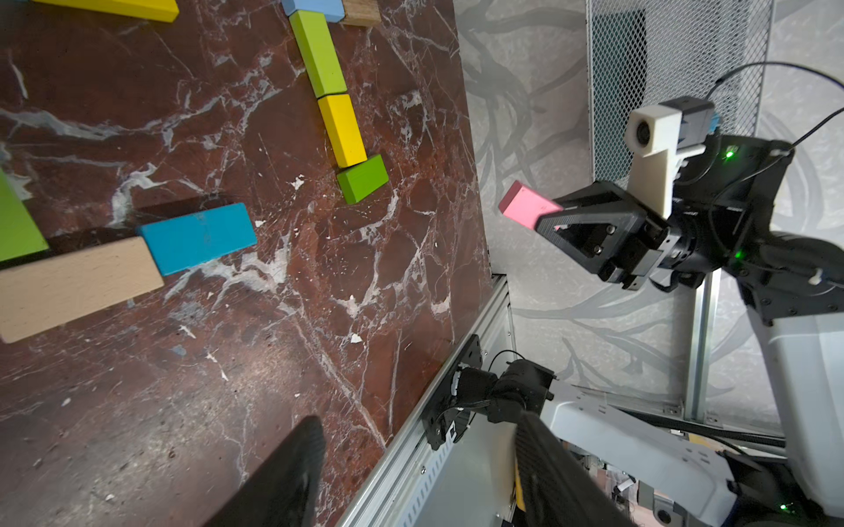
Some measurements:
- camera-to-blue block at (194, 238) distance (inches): 7.4
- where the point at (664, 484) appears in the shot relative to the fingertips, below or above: below
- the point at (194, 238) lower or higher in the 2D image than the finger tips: higher
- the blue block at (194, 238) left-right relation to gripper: left
